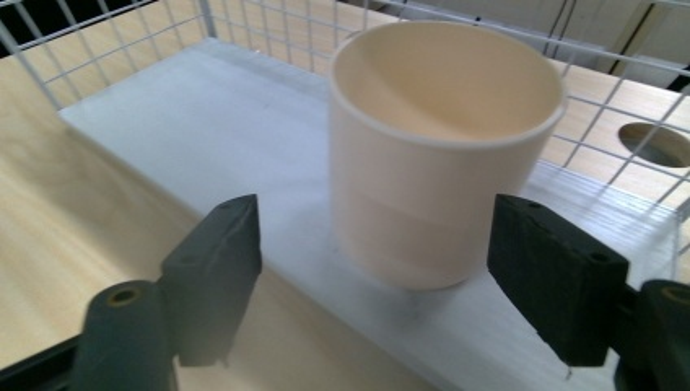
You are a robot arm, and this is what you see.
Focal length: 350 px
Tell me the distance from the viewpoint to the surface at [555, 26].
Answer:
around 156.1 centimeters
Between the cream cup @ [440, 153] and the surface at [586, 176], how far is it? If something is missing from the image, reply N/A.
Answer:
around 15.9 centimeters
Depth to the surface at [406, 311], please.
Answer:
around 15.9 centimeters
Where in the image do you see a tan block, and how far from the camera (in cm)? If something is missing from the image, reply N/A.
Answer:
N/A
